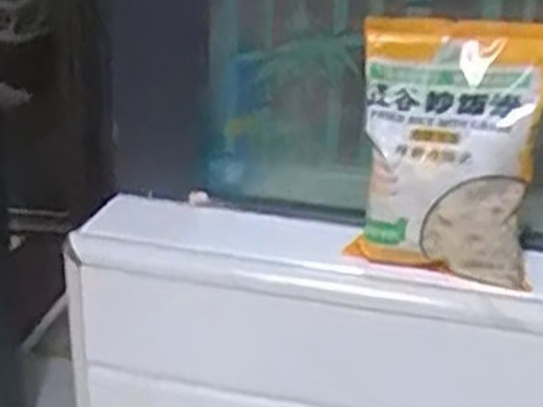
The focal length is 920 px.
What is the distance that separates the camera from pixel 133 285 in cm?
75.9

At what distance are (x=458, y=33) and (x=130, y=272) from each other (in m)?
0.323

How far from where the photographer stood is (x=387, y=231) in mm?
725

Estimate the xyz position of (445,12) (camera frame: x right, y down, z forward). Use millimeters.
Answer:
(140, -153, 747)

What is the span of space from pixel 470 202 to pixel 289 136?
206 millimetres

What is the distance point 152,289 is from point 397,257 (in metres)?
0.202

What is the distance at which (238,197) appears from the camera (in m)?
0.858

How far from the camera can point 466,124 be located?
69.4cm

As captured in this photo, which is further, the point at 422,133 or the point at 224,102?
the point at 224,102

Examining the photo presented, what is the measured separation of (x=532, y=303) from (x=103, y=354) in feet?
1.191

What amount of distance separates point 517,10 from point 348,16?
13.9cm

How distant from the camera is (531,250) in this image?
30.68 inches

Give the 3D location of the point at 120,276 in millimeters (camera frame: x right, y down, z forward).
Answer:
(-125, 60, 760)

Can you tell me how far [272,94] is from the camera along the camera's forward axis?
2.688 feet

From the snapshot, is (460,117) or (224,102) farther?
(224,102)

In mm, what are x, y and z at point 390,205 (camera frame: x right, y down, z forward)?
(92, 2, 719)

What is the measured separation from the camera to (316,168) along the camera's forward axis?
0.859 meters

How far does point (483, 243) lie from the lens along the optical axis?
698mm

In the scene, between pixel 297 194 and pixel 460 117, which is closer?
pixel 460 117

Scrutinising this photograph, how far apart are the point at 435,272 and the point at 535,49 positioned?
185 mm

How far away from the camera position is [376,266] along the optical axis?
28.93 inches
